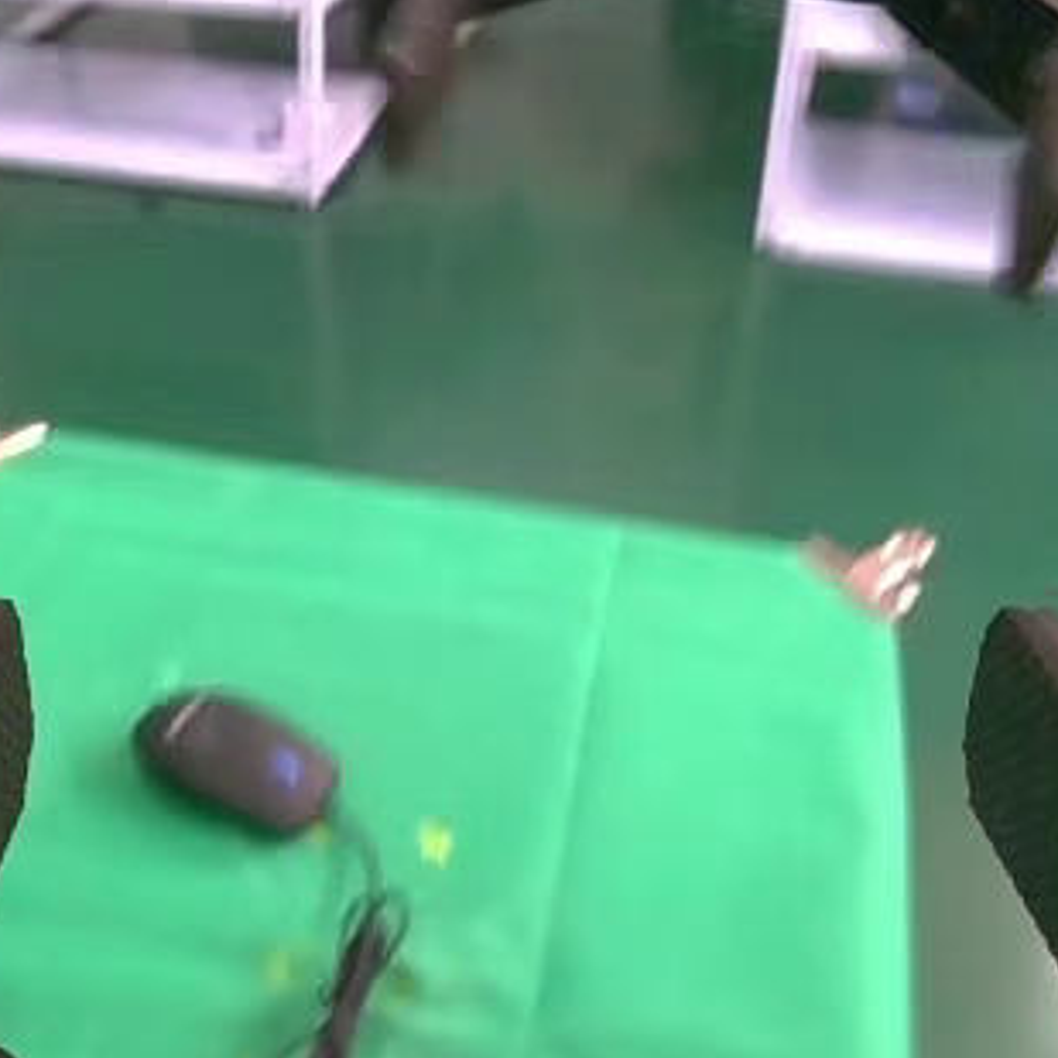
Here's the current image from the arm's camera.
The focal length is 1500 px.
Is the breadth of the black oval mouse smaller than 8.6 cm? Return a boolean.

true

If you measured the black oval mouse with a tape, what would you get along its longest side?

approx. 9.3 cm

